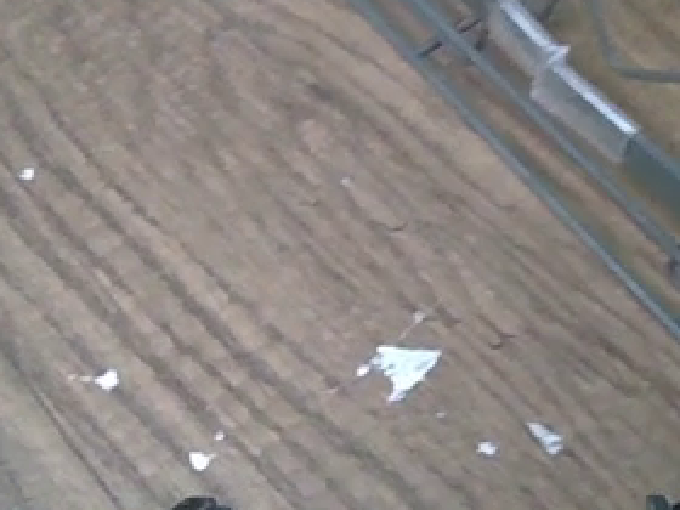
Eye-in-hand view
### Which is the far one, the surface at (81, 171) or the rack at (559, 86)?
The surface at (81, 171)

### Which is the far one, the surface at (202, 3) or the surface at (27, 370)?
The surface at (202, 3)

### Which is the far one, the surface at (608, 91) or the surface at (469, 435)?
The surface at (608, 91)

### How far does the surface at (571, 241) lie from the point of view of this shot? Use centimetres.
27.7 centimeters

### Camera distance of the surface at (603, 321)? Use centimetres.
26.6 centimeters

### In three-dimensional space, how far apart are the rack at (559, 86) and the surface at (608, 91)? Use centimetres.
13.9 centimeters

